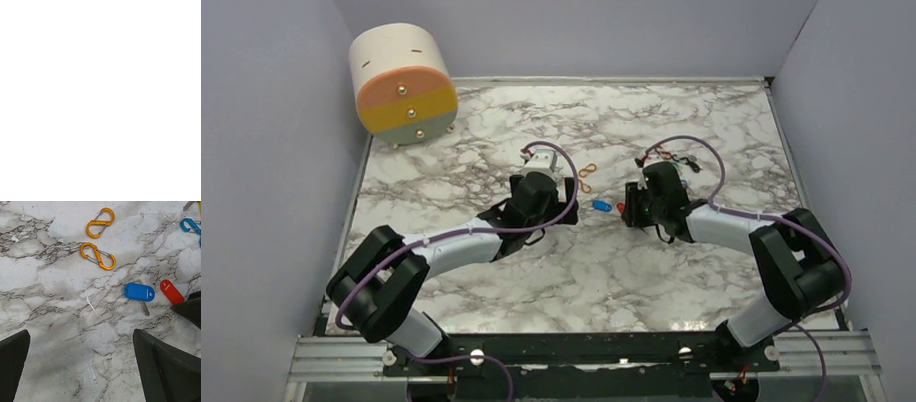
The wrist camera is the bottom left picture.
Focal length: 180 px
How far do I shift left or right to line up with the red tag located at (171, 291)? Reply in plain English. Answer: The lateral offset of the red tag located at (171, 291) from the gripper fingertips is 5.0in right.
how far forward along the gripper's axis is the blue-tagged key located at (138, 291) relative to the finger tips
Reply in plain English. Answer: For the fingertips to be even with the blue-tagged key located at (138, 291), the arm must advance 3.7in.
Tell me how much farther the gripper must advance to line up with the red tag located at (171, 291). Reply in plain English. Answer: The fingertips would draw even with the red tag located at (171, 291) after a forward move of 4.1in.
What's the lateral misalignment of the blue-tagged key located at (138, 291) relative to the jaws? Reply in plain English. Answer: The sideways correction needed to align the end effector with the blue-tagged key located at (138, 291) is 2.9in right.
